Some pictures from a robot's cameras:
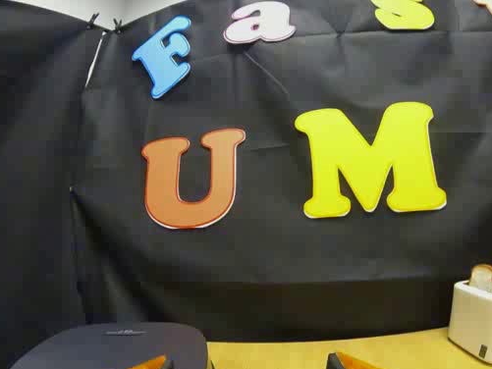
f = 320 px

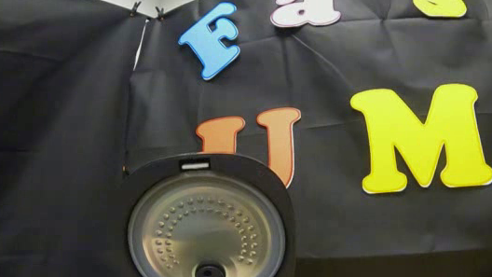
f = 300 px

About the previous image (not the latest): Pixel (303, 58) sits 30.4 inches from the camera.
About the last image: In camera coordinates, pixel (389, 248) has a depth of 23.0 inches.
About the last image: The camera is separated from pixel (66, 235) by 28.6 inches.
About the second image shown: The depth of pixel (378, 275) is 22.8 inches.
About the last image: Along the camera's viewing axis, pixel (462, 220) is 20.6 inches out.
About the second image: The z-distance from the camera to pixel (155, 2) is 50.2 inches.
